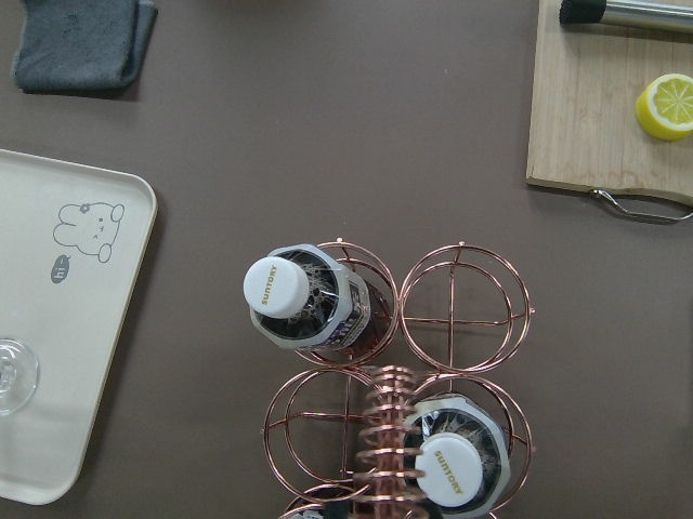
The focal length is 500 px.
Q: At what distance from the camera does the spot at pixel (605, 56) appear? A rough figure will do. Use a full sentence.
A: From the lens, the spot at pixel (605, 56) is about 50 cm away.
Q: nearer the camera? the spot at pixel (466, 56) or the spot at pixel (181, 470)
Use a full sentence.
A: Between the spot at pixel (466, 56) and the spot at pixel (181, 470), the lens is nearest to the spot at pixel (181, 470).
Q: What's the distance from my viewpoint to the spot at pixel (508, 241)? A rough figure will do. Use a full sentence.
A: Seen from the camera, the spot at pixel (508, 241) lies at a depth of 48 cm.
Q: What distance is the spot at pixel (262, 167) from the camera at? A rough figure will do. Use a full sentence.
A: In this image, the depth of the spot at pixel (262, 167) is roughly 50 cm.
